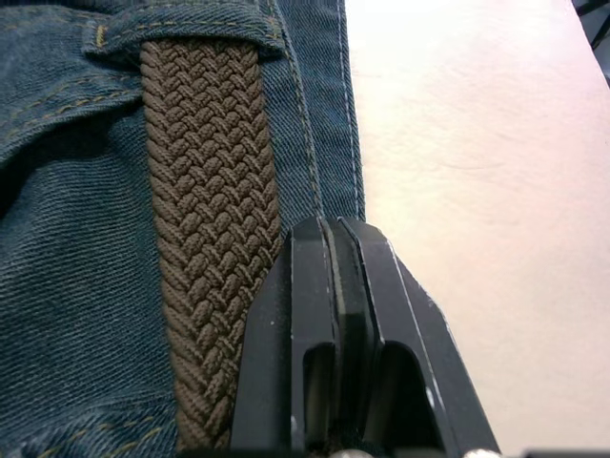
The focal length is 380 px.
[request] between the spot at pixel 166,83 and the spot at pixel 425,333 which is further from camera
[reply] the spot at pixel 166,83
[request] Does the spot at pixel 67,129 or the spot at pixel 289,303 sit farther from the camera?
[reply] the spot at pixel 67,129
[request] Relative to the camera, is the spot at pixel 71,78 nearer than the spot at pixel 82,436?
[reply] no
[request] Please report the distance between the lens and the spot at pixel 157,137. Give it in cm.
[reply] 8.8cm
[request] What's the as-the-crow-flies distance from the spot at pixel 425,333 to the spot at pixel 82,436 (cm)?
[reply] 6.4cm
